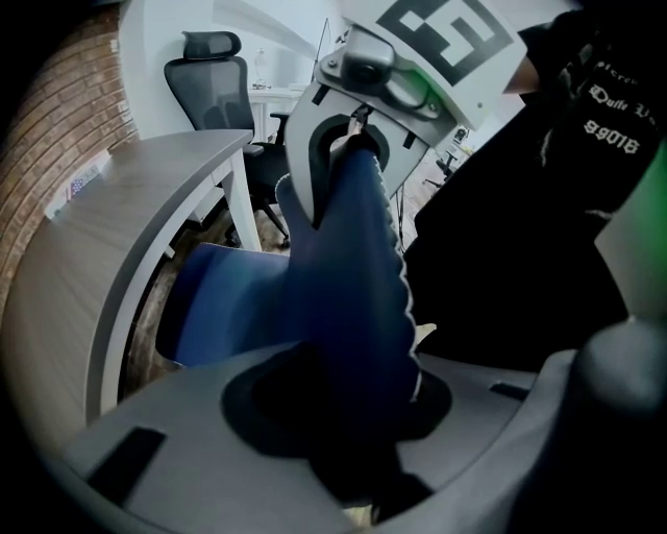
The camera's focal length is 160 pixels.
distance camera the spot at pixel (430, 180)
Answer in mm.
1985 millimeters
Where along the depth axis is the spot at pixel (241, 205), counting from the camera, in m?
0.388 meters
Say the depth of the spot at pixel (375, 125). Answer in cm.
8.7 centimeters
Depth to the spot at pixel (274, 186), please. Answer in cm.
60.6 centimeters
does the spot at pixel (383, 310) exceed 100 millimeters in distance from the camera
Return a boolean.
False
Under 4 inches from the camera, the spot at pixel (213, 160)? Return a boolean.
False
